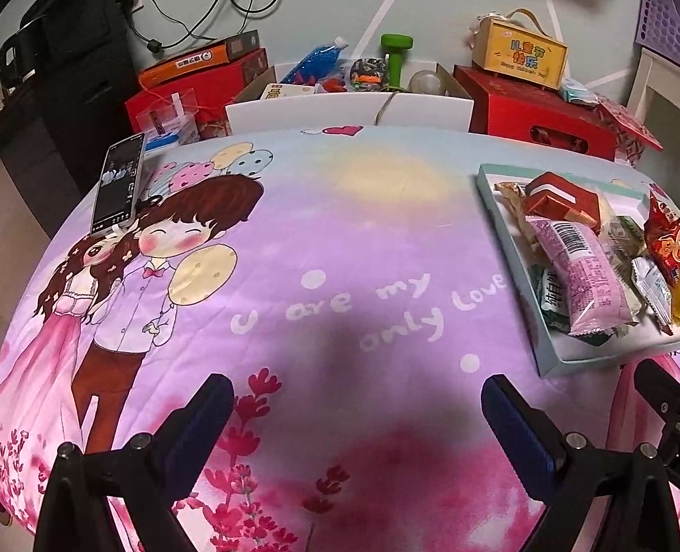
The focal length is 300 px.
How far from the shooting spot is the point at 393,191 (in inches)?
11.72

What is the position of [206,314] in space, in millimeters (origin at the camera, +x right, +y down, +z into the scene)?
(-105, 29, 219)

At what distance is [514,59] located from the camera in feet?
1.486

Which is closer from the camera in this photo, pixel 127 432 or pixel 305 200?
pixel 127 432

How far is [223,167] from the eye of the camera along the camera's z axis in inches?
13.98

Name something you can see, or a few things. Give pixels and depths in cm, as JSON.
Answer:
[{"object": "red box", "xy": [561, 199], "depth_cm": 19.8}, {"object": "shallow pale-green tray", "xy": [552, 366], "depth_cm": 15.5}, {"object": "pink pack", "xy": [578, 268], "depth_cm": 15.5}, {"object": "phone", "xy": [117, 181], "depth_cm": 31.8}]

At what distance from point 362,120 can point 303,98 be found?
0.333ft

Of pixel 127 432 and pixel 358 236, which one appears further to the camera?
pixel 358 236

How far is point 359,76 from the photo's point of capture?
0.558m

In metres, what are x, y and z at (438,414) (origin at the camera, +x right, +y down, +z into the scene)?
(0.059, 0.084, 0.164)

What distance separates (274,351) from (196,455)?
129mm

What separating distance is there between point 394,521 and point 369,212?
0.249 meters

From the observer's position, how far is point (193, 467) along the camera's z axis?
0.067m

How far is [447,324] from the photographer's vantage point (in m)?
0.202

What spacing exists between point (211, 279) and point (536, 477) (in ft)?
0.816

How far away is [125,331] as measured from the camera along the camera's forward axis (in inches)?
8.46

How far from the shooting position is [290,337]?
205 mm

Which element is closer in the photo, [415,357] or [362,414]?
[362,414]
